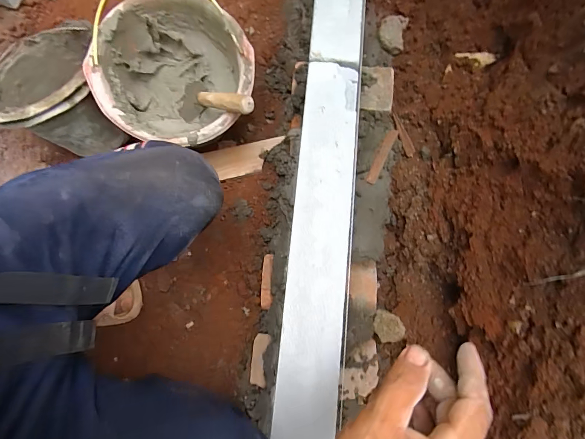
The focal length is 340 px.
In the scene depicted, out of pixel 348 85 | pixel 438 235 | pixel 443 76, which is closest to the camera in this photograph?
pixel 348 85

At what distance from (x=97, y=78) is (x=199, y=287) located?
1.393 feet

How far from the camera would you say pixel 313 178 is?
0.45 metres

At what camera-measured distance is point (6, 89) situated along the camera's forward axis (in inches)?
26.96

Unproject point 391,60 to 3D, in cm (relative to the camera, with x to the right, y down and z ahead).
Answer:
(23.5, -37.9, 80.2)

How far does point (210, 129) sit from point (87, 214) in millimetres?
288

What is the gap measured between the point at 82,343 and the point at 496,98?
26.03 inches

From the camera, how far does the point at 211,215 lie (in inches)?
17.18

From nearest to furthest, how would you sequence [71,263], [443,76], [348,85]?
[71,263]
[348,85]
[443,76]

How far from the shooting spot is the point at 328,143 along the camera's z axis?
464 mm

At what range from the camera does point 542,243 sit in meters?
0.39

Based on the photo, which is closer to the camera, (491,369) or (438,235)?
(491,369)

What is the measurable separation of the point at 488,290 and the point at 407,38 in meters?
0.63

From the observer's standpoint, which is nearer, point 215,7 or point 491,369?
point 491,369

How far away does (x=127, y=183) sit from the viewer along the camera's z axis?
38.5cm

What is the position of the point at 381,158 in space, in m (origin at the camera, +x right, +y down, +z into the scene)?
(0.186, -0.128, 0.703)

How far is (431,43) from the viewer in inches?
29.10

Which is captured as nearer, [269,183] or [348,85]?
[348,85]

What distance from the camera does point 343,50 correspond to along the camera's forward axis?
1.615ft

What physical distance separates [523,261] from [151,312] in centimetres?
65.8

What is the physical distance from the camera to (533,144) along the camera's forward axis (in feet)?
1.40

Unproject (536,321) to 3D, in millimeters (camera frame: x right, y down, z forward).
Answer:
(271, 113, 371)

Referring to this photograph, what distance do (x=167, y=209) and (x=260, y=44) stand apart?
60.3 centimetres
